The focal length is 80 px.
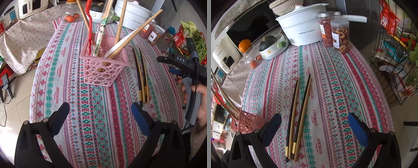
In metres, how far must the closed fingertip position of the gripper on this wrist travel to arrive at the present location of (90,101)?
0.06

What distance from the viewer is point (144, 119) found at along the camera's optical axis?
69mm

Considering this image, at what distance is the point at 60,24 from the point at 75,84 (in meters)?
0.38

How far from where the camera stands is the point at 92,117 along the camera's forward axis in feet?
0.55

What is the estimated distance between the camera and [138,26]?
1.141 feet

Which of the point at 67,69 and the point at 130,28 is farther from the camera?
the point at 130,28

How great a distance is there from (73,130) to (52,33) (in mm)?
646

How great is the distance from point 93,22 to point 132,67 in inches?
12.63

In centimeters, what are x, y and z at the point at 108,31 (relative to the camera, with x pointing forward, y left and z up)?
(33.1, -4.3, 24.4)

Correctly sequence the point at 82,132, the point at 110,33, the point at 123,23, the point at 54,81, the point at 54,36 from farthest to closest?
the point at 123,23 → the point at 110,33 → the point at 54,36 → the point at 54,81 → the point at 82,132

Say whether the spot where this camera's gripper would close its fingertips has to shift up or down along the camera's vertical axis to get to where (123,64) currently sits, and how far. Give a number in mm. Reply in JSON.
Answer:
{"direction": "up", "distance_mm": 61}

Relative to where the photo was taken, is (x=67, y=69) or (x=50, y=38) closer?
(x=67, y=69)

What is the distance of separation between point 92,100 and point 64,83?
0.09 metres

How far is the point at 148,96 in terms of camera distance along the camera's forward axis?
0.21m

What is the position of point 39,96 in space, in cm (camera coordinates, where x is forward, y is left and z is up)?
(15.9, 15.6, -4.0)

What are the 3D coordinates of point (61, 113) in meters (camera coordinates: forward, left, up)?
(0.085, 0.047, -0.039)

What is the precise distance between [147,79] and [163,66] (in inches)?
7.51

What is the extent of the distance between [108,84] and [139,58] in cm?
19.6

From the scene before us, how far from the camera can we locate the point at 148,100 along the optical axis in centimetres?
20.0

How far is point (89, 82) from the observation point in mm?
191

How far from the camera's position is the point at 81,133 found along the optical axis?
5.69 inches

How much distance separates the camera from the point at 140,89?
216 millimetres

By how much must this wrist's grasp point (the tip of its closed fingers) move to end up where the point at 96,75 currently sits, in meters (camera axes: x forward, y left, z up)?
(0.031, 0.007, 0.047)

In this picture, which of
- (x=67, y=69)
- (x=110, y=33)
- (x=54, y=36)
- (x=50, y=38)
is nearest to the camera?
(x=67, y=69)

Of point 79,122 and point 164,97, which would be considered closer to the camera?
point 79,122

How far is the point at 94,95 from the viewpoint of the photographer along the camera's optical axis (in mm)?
190

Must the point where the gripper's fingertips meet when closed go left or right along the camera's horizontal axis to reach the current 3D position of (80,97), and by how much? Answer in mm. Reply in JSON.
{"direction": "left", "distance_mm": 45}
